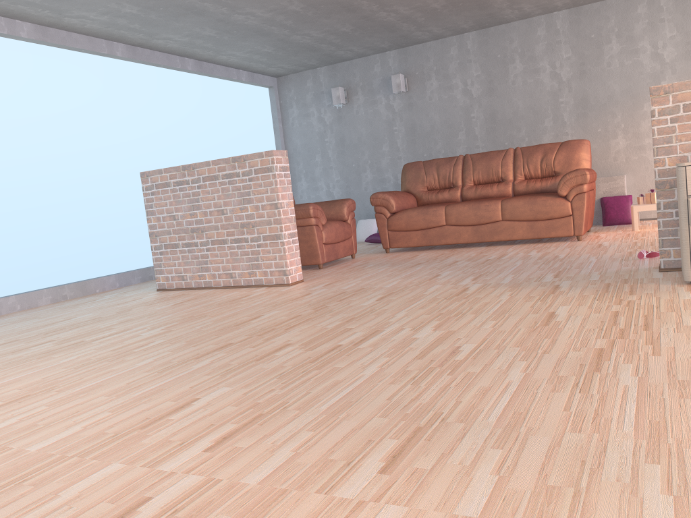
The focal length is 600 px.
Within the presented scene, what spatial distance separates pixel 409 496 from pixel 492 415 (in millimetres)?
468

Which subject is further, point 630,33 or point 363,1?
point 630,33

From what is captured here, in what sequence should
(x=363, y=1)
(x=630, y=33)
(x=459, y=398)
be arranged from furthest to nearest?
(x=630, y=33)
(x=363, y=1)
(x=459, y=398)

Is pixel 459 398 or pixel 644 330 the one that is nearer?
pixel 459 398

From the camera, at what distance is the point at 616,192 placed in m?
6.68

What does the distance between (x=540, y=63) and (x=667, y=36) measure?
1312 millimetres

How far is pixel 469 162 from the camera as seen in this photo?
6.58 meters

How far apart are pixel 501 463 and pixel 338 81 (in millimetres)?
7484

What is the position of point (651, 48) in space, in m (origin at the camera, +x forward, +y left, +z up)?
(6.48, -3.31, 2.28)

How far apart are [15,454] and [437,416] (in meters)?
1.23

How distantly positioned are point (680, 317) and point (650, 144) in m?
4.89

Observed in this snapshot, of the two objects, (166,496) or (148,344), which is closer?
(166,496)

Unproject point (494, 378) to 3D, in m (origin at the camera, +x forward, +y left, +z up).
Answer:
(1.93, -0.48, -0.39)

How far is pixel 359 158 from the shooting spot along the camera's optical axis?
8.25m

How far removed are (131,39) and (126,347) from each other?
417 cm

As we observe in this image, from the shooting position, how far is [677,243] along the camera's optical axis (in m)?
3.41

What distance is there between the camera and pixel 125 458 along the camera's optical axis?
1617 mm

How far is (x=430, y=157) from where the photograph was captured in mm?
7789

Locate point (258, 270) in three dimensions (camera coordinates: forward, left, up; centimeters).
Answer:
(479, 69, -9)

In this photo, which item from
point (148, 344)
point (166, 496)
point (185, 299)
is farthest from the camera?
point (185, 299)

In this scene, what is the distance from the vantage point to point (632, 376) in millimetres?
1801

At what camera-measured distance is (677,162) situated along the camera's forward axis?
3.36m

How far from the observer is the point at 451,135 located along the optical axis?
25.0ft
